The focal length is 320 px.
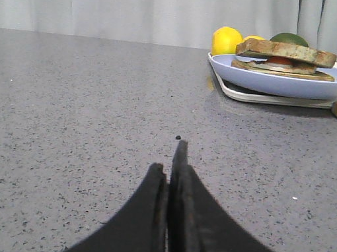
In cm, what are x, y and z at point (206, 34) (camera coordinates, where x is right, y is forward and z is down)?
(8.9, 76.3, -21.8)

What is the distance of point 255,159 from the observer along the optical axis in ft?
1.039

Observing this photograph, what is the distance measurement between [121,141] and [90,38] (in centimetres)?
50.8

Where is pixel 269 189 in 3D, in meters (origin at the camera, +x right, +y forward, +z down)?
(0.085, 0.274, 0.054)

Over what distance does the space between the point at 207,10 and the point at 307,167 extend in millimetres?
526

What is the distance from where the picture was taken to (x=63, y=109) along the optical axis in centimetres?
38.4

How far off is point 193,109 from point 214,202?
0.330 metres

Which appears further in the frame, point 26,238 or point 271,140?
point 271,140

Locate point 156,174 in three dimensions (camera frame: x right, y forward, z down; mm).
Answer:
(-4, 113, 17)

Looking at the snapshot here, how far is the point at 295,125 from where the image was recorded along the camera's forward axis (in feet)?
1.315

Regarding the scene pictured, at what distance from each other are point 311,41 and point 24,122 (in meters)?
0.676

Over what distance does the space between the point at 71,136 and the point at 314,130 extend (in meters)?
0.281

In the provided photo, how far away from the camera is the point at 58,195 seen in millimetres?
244

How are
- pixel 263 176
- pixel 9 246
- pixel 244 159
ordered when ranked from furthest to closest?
pixel 244 159 > pixel 263 176 > pixel 9 246

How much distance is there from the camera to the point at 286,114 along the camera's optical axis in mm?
433

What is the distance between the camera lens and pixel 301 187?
0.922ft

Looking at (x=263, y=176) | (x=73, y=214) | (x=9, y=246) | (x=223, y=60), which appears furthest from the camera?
(x=223, y=60)

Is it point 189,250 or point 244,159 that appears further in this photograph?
point 244,159

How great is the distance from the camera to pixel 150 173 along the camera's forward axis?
0.376 ft

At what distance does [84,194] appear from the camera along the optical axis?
0.814ft

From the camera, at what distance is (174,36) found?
0.766m

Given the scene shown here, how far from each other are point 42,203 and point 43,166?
48 mm

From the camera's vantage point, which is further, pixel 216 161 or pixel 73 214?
pixel 216 161
